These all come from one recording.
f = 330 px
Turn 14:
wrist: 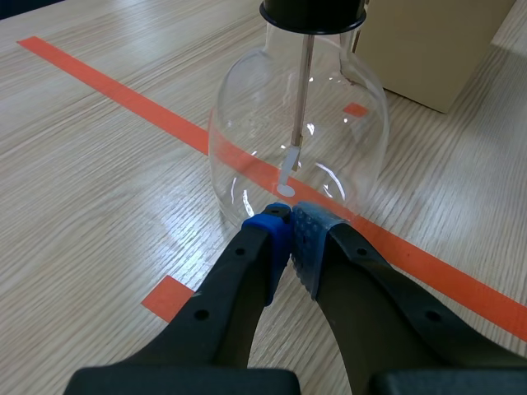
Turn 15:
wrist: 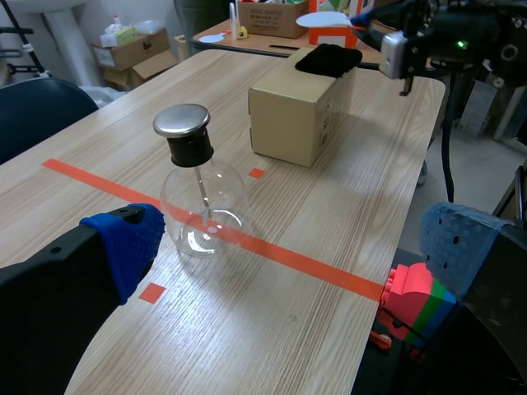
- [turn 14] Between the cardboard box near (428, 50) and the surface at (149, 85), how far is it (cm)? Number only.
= 23.7
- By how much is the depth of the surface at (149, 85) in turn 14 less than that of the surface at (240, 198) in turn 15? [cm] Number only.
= 5.5
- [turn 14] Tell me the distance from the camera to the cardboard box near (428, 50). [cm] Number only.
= 25.5
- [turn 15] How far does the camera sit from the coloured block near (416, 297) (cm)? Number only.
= 27.6
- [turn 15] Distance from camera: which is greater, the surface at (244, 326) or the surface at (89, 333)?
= surface at (244, 326)
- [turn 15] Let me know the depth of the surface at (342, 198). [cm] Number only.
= 41.8
